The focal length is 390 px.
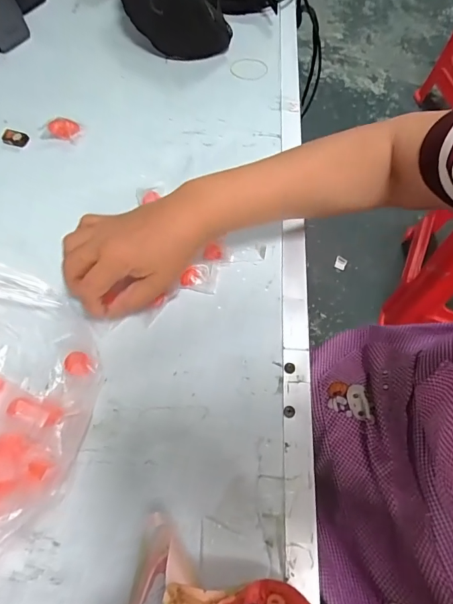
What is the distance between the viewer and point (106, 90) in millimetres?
539

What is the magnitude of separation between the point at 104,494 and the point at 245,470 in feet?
0.37

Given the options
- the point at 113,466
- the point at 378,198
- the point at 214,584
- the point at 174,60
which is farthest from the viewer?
the point at 174,60

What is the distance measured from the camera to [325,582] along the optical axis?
0.39m

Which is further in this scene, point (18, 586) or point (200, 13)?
point (200, 13)

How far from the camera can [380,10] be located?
220.5 cm

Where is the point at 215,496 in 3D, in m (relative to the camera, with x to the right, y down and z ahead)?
(-0.008, 0.156, 0.316)

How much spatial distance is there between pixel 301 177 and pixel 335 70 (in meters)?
1.78

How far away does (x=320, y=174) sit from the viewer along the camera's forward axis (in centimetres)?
33.3

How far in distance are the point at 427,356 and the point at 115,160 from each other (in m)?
0.42

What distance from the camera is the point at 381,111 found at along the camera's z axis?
5.421ft

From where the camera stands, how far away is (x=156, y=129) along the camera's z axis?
510 mm

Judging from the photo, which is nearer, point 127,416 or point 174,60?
point 127,416

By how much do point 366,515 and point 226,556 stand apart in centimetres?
16.4

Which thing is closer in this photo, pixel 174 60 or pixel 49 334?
pixel 49 334

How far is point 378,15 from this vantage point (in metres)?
2.16

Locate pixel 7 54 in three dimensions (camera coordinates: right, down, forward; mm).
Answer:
(-301, -343, 582)

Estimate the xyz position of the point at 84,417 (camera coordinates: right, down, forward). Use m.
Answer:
(-0.119, 0.099, 0.347)

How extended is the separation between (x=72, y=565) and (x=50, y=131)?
460mm

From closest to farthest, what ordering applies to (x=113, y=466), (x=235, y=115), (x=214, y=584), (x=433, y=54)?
(x=214, y=584) < (x=113, y=466) < (x=235, y=115) < (x=433, y=54)

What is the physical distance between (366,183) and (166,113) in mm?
298

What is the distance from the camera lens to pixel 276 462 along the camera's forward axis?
1.061 ft

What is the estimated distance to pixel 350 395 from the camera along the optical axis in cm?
39.9
